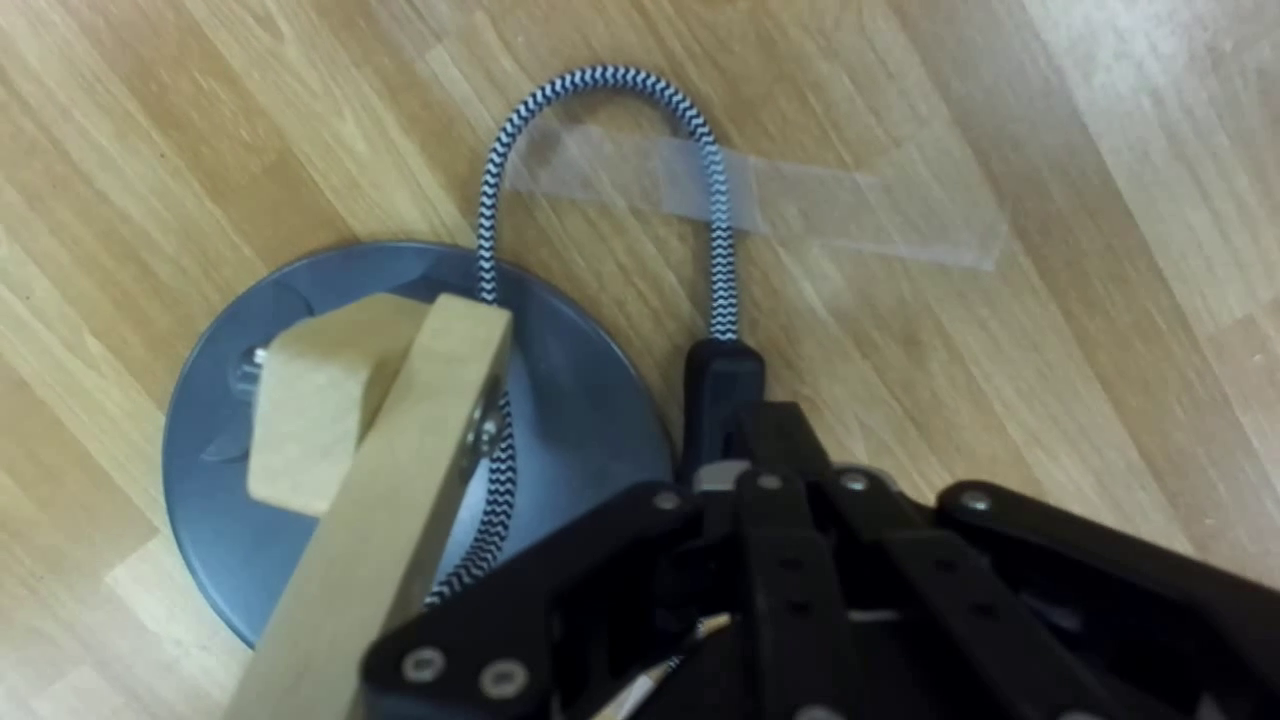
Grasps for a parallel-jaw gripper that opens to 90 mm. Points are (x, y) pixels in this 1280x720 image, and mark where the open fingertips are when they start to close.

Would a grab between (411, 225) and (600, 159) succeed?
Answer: Yes

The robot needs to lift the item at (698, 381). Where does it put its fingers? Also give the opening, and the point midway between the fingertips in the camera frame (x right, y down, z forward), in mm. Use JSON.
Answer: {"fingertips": [[440, 216], [790, 257]], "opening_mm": 90, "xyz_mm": [-6, -32, 186]}

